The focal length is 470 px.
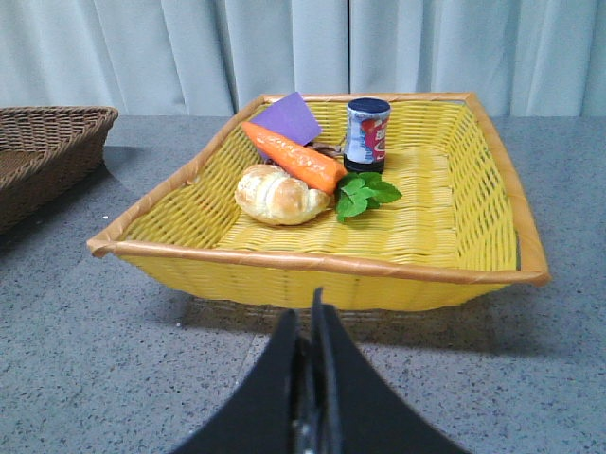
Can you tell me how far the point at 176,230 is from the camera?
395 millimetres

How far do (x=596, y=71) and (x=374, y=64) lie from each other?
30.8cm

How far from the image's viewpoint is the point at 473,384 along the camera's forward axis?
0.295 metres

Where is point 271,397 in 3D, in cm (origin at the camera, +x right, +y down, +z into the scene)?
(-0.5, 2.9, 7.5)

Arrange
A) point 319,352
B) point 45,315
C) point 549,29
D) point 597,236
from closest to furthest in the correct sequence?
point 319,352 → point 45,315 → point 597,236 → point 549,29

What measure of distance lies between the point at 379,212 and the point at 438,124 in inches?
7.87

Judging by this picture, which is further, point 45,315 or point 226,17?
point 226,17

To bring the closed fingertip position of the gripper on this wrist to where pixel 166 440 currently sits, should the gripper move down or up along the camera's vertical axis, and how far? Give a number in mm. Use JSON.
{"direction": "down", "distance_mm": 100}

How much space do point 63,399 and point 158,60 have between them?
59.5 cm

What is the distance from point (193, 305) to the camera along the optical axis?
0.377 metres

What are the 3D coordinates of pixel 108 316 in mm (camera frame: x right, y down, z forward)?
(-152, 80, 373)

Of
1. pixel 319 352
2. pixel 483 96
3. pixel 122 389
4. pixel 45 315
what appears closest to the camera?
pixel 319 352

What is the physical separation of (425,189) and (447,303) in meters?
0.213

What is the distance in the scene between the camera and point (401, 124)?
0.608m

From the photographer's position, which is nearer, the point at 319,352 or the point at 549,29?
the point at 319,352

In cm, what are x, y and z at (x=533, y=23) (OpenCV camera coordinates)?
(31.6, -26.1, 63.6)

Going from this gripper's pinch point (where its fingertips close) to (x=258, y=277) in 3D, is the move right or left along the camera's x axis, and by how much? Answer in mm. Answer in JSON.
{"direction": "left", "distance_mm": 30}

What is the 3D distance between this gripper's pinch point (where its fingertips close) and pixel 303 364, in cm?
2.4

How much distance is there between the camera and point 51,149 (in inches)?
20.20

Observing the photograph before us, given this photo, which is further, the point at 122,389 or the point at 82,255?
the point at 82,255

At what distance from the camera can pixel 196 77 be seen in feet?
2.495

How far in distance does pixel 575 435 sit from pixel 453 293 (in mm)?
99

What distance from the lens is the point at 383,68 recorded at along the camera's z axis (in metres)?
0.707

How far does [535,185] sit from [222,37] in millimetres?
504

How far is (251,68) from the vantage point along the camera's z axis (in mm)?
742

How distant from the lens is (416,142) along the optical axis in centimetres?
60.9

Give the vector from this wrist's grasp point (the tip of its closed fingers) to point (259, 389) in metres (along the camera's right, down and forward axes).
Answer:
(-0.010, -0.003, -0.038)
